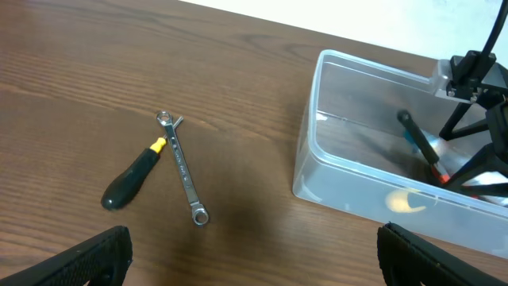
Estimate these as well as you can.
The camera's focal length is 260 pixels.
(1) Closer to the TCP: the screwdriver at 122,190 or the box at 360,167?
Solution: the box
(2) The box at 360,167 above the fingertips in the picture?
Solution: yes
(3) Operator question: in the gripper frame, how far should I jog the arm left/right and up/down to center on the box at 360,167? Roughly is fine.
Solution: right by 9 centimetres, then down by 5 centimetres
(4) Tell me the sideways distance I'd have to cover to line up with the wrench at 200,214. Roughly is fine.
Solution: left by 6 centimetres
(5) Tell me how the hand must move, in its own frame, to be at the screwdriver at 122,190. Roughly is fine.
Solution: left by 13 centimetres, then down by 8 centimetres, then forward by 14 centimetres
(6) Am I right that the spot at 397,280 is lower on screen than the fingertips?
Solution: yes
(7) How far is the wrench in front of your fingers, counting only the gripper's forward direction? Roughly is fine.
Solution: 14 centimetres
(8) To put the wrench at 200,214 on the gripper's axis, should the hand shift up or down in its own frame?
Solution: down
